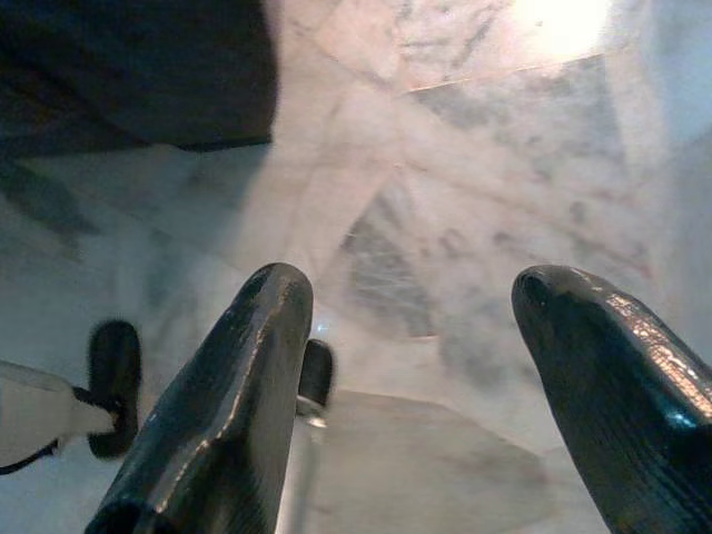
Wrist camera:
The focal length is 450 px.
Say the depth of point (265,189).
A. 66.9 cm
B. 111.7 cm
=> A
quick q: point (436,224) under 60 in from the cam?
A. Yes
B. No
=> A
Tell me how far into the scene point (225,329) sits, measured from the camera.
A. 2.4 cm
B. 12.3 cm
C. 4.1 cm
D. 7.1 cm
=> D
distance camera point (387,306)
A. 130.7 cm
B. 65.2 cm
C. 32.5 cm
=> B
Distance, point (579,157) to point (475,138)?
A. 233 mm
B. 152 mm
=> B
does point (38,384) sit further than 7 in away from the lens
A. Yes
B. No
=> A
